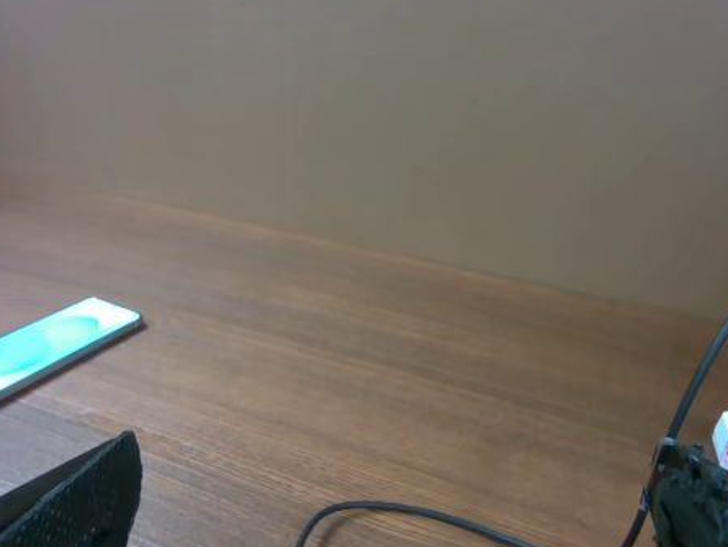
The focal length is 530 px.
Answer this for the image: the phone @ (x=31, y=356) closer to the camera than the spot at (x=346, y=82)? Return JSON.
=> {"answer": true}
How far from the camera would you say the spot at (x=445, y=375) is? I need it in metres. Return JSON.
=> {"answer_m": 0.426}
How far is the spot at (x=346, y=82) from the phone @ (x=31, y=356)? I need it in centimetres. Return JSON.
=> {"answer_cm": 40.2}
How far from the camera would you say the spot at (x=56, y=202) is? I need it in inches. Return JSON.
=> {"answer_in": 28.4}
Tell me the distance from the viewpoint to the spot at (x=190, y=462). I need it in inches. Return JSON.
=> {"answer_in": 13.1}
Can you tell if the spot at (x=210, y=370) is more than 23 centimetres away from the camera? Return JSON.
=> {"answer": true}
